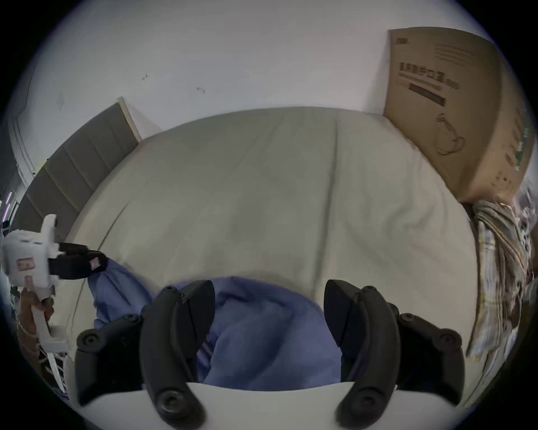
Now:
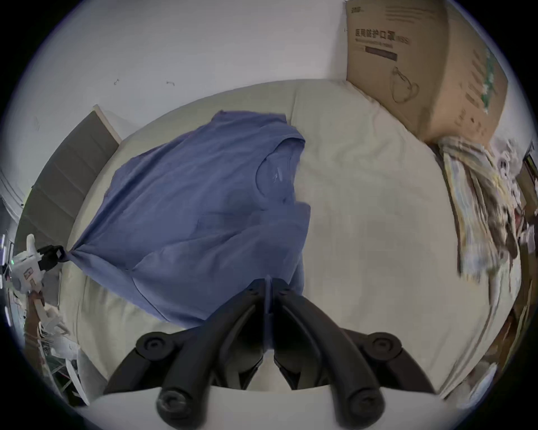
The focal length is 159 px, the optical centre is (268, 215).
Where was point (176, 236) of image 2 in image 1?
hidden
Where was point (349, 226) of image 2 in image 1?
hidden
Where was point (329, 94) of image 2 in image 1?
[372, 134]
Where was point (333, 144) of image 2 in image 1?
[383, 207]
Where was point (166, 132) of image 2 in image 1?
[189, 145]
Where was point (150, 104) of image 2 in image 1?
[176, 108]
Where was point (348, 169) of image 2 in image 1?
[398, 244]
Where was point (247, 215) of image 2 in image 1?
[285, 299]
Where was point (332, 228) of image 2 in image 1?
hidden
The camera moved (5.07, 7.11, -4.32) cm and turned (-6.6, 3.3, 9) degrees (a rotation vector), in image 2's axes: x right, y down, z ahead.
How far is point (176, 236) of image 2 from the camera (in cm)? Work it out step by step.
Same point in image 1: hidden, so can't triangulate
Estimated depth ≈ 21.8 cm
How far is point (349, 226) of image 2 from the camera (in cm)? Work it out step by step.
Same point in image 1: hidden, so can't triangulate
Estimated depth ≈ 19.4 cm
